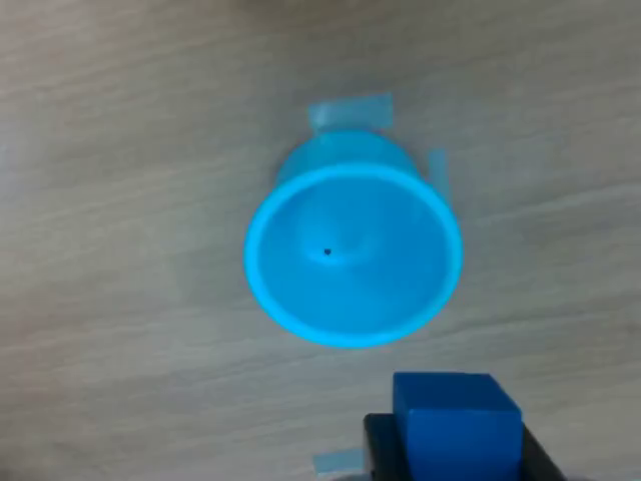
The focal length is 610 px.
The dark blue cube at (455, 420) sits 133 millimeters from the camera.
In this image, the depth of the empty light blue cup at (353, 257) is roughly 353 millimeters.
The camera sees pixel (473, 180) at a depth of 340 millimeters.
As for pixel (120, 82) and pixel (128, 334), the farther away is pixel (128, 334).
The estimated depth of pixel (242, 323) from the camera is 388 millimeters.
